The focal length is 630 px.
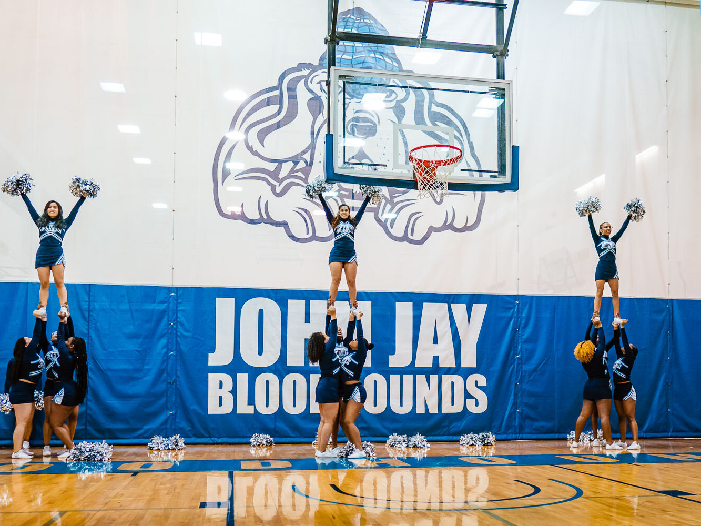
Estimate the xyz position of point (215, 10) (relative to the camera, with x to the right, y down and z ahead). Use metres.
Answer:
(-2.32, -4.33, 10.81)

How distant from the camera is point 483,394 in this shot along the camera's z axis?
1094 centimetres

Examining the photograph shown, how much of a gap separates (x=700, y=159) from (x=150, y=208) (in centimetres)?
1020

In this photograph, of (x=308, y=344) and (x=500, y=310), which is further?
(x=500, y=310)

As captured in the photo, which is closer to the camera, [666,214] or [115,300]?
[115,300]

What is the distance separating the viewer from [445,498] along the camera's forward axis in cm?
578

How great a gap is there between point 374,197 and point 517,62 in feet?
15.4

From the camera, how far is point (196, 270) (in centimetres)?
1033

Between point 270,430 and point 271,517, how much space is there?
206 inches

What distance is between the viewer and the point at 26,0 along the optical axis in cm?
1026

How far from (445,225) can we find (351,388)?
12.7 ft

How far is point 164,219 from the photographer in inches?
405

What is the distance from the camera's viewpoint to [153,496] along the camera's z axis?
5850mm

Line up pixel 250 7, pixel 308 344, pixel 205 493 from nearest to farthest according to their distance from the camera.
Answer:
pixel 205 493
pixel 308 344
pixel 250 7

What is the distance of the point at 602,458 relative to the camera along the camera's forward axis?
8.54 metres

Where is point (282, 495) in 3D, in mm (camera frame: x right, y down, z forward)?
(-639, 2169, 5898)

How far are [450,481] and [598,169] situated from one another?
738 centimetres

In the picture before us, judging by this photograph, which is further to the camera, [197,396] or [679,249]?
[679,249]

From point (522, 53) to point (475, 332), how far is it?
5.25m

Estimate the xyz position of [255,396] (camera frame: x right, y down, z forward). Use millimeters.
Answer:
(-1527, 2150, 10177)

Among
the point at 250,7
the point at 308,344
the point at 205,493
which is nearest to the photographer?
the point at 205,493

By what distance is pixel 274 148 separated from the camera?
1079cm

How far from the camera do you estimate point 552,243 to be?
11.5m
